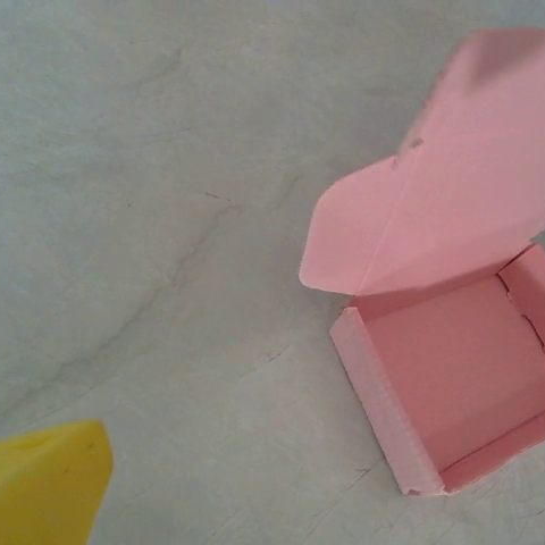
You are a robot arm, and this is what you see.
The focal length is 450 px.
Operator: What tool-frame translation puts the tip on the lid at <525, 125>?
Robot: 8.3 cm to the right, 4.7 cm up, 12.7 cm forward
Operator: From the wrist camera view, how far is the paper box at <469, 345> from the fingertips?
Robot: About 22.7 cm
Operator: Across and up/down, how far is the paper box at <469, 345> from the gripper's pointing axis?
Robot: 9.4 cm to the right, 10.2 cm down
